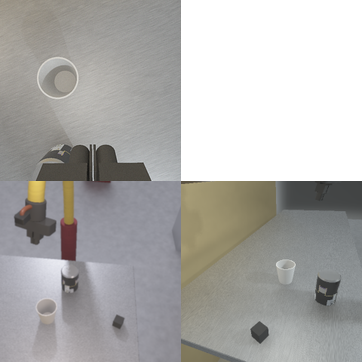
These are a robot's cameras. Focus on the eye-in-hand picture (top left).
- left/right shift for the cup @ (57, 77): Left by 79 mm.
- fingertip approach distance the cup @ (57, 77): 329 mm.
